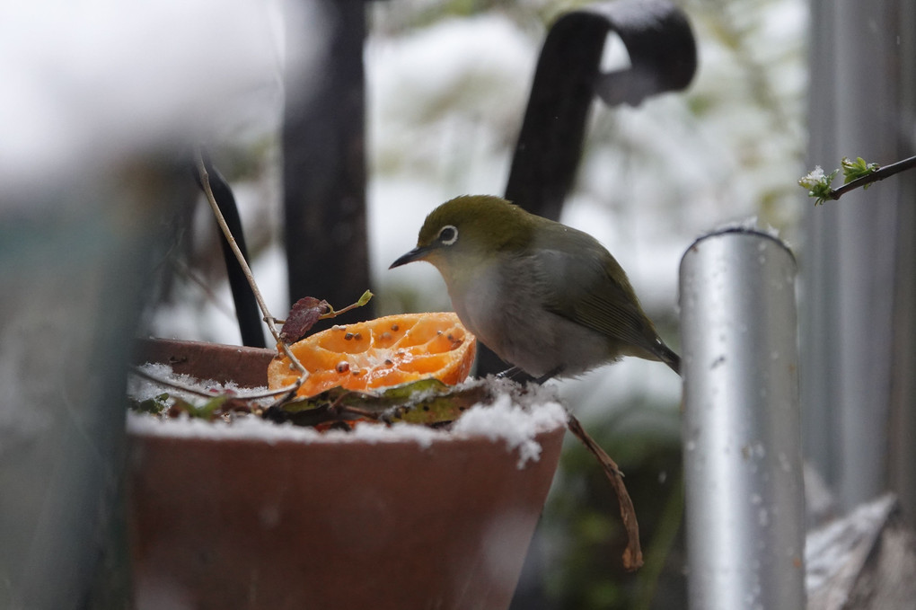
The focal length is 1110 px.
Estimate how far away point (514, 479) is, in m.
0.26
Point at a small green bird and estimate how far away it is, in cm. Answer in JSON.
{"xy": [535, 288], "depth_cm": 33.1}
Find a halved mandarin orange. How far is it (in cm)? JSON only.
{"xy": [379, 354], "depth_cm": 29.8}
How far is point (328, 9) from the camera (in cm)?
33.6
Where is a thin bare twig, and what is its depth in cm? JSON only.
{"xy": [249, 275], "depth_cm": 29.6}
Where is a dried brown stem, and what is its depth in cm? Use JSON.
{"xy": [620, 490], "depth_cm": 30.5}
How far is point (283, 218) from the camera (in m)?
0.32
